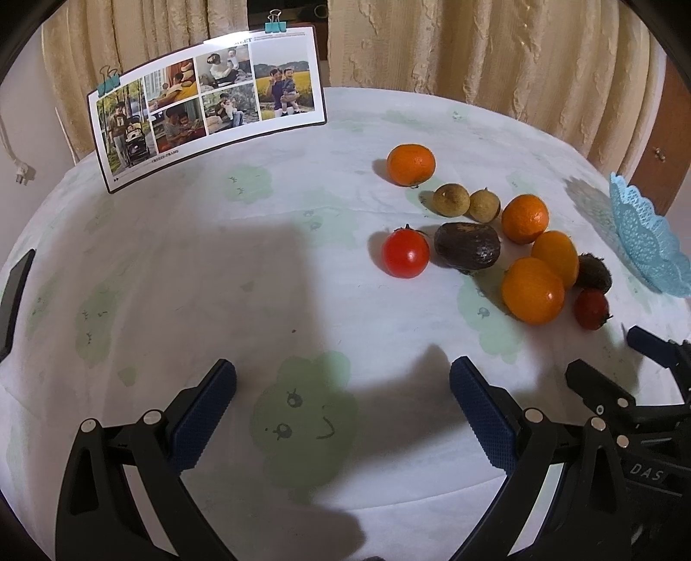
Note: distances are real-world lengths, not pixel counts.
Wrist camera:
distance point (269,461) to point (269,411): 0.02 m.
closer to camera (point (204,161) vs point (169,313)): Point (169,313).
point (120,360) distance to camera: 0.11 m.
